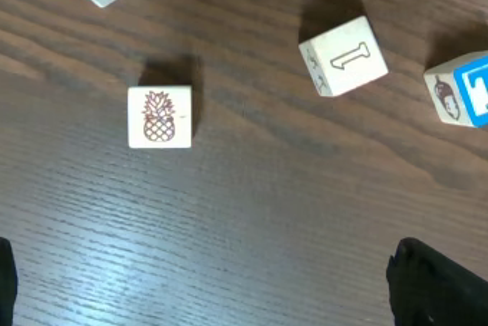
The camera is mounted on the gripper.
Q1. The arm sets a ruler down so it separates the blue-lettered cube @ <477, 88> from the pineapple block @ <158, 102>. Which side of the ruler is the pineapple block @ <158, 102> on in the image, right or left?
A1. Left

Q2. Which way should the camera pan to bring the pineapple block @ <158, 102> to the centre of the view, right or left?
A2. Left

